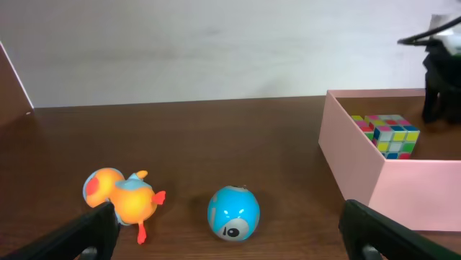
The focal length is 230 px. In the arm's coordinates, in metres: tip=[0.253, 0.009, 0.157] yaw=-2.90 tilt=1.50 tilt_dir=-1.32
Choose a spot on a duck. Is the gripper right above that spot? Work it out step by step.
Duck: pixel (122, 198)
Spot straight below the gripper: below the image
Gap right in the image ≈ -0.131 m
Gap up in the image ≈ 0.128 m
Image right, in the arm's axes = (cos(yaw), sin(yaw)) = (cos(-2.90), sin(-2.90)) = (-0.971, -0.239)
Image up, in the arm's axes = (-sin(yaw), cos(yaw)) = (0.239, -0.971)
Move = gap right × image right + gap up × image up = -0.131 × (-0.971, -0.239) + 0.128 × (0.239, -0.971) = (0.158, -0.093) m
New position = tip + move = (0.253, 0.009) + (0.158, -0.093) = (0.411, -0.084) m
Length of the move = √(0.158² + (-0.093)²) = 0.183 m
Lined up (within 0.02 m)? 0.183 ≥ 0.02, so no
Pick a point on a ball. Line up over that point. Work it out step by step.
Ball: pixel (233, 211)
Spot straight below the gripper: below the image
Gap right in the image ≈ -0.003 m
Gap up in the image ≈ 0.102 m
Image right, in the arm's axes = (cos(yaw), sin(yaw)) = (cos(-2.90), sin(-2.90)) = (-0.971, -0.239)
Image up, in the arm's axes = (-sin(yaw), cos(yaw)) = (0.239, -0.971)
Move = gap right × image right + gap up × image up = -0.003 × (-0.971, -0.239) + 0.102 × (0.239, -0.971) = (0.027, -0.098) m
New position = tip + move = (0.253, 0.009) + (0.027, -0.098) = (0.280, -0.089) m
Length of the move = √(0.027² + (-0.098)²) = 0.102 m
Lined up to begin with (within 0.02 m)? 0.102 ≥ 0.02, so no
